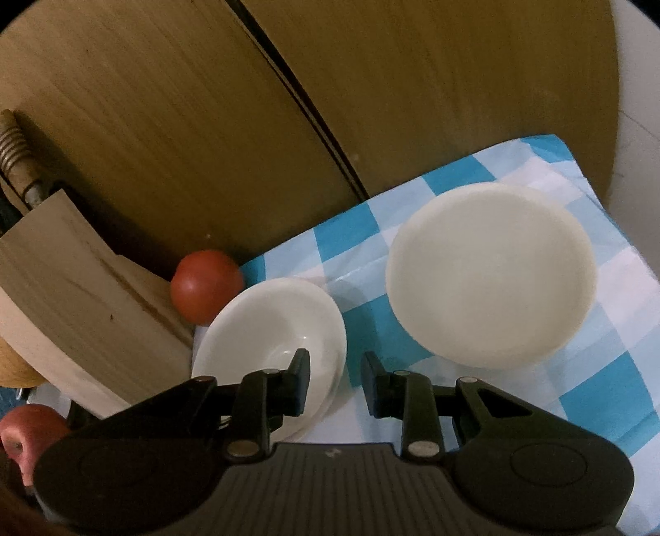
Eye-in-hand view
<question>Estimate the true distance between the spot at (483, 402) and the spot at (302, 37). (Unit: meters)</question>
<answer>0.231 metres</answer>
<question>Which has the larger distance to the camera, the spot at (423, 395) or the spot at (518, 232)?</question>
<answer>the spot at (518, 232)</answer>
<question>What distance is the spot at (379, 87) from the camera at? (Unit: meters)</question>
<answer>0.200 metres</answer>
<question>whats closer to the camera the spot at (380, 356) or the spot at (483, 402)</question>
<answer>the spot at (483, 402)</answer>
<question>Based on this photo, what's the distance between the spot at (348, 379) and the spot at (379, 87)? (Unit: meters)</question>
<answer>0.213 metres</answer>
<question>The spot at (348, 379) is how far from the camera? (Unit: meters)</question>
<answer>0.190 metres</answer>
